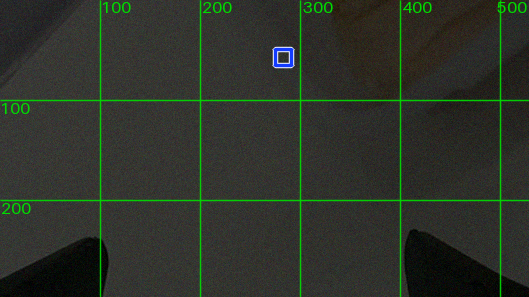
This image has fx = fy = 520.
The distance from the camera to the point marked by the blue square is 26.6 cm.
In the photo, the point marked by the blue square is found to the right of the gripper.
